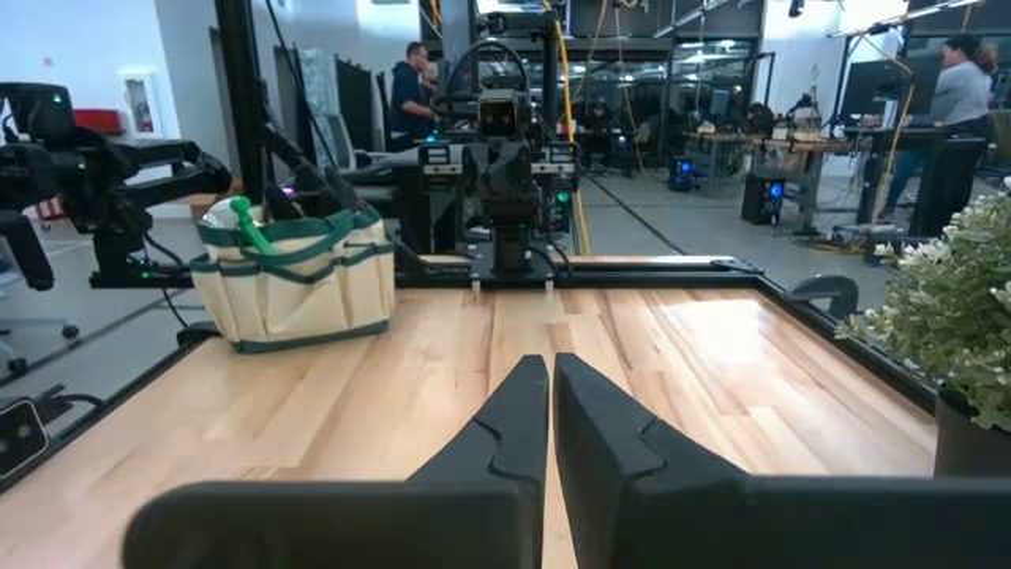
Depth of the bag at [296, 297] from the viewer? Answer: 533 mm
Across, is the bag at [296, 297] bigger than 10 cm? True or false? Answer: True
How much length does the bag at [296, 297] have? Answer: 198 mm
